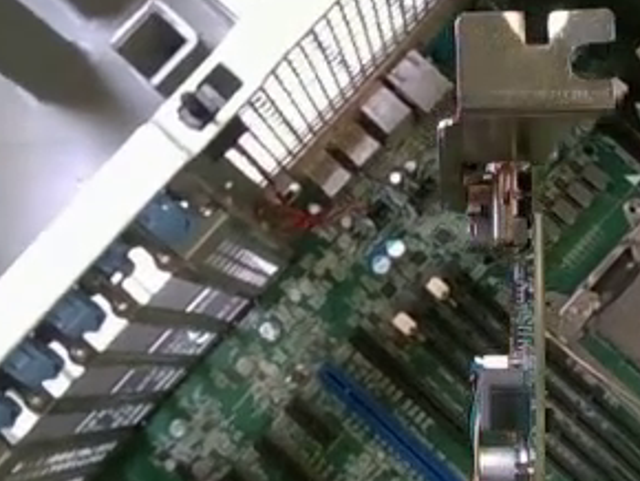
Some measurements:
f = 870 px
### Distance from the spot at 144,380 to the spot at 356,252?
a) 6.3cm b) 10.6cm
b

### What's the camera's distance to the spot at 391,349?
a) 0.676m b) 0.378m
b

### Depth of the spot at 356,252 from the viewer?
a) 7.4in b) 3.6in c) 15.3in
c

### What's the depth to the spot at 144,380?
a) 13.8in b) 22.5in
a

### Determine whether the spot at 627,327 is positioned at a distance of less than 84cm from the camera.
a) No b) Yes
b

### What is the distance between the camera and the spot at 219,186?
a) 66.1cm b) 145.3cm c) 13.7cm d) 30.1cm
d

